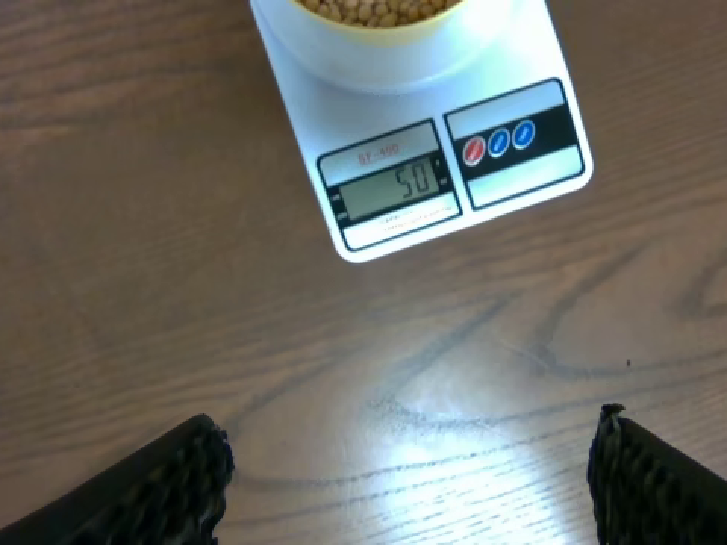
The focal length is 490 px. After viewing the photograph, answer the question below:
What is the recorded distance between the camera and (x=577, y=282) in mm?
280

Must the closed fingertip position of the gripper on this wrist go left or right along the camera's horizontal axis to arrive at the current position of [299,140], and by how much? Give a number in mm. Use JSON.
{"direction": "left", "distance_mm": 42}

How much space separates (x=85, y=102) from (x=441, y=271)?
0.231 meters

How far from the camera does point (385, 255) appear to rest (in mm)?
290

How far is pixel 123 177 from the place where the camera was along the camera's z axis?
0.302m

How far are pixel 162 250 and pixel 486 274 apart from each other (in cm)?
19.1

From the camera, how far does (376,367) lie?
11.49 inches

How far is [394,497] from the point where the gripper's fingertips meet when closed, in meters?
0.222

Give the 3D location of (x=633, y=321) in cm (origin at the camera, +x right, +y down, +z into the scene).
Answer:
(16.1, 2.9, 27.8)

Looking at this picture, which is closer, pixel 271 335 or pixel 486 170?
pixel 486 170

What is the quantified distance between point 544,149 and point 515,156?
17 millimetres

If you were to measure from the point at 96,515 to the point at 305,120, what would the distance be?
233 millimetres

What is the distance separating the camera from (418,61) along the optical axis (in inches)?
9.75

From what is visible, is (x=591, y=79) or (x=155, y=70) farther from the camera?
(x=155, y=70)

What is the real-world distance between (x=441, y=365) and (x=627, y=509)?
0.685ft

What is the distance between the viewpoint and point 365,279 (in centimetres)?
29.1

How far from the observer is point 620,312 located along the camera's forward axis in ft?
0.914

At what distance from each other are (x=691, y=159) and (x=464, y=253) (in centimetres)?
14.7

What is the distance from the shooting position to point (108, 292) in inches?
11.98

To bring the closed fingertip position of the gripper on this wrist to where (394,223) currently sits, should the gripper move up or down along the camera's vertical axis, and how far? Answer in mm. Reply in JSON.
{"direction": "up", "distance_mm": 61}

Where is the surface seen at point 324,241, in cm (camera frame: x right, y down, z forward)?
(-2.2, -1.8, 29.3)

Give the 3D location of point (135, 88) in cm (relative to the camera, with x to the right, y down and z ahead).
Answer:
(-13.2, -10.8, 30.0)

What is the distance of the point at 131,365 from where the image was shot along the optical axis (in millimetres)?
304

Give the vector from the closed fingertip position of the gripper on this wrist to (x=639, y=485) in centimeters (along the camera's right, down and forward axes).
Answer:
(3.7, 0.1, -1.9)

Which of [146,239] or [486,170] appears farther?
[146,239]
